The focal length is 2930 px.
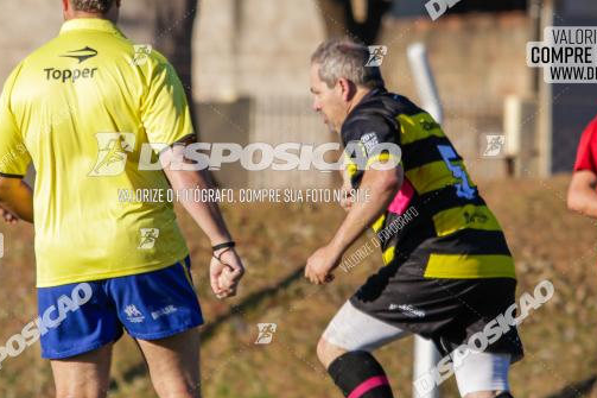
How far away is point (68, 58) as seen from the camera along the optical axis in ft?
36.0

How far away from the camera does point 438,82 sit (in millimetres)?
46897

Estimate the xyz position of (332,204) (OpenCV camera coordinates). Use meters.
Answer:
(0.29, 0.05, 24.46)

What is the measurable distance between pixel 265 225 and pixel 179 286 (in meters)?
13.1

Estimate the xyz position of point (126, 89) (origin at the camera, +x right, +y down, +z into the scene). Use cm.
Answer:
(-64, -41, 1090)

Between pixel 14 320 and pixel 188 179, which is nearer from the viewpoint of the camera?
pixel 188 179

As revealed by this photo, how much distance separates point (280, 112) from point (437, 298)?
2179 centimetres

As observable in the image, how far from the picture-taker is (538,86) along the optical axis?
4120 centimetres

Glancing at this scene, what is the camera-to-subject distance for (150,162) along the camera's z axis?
11157mm

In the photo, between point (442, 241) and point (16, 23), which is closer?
point (442, 241)

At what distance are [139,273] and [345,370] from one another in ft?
7.48

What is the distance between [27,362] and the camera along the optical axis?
69.6 feet

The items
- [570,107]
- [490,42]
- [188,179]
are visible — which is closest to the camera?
[188,179]

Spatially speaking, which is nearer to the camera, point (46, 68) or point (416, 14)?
point (46, 68)

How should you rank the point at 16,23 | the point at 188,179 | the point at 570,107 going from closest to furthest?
the point at 188,179 → the point at 570,107 → the point at 16,23

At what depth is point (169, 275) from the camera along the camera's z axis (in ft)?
36.3

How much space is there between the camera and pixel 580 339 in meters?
21.8

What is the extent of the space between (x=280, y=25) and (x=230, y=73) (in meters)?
1.24

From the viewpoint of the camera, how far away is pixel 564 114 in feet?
96.2

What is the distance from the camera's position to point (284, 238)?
77.9ft

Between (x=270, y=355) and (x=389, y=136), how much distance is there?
9348 mm

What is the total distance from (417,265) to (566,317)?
970 centimetres

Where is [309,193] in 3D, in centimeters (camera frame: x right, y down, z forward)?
(9, -5, 2441)
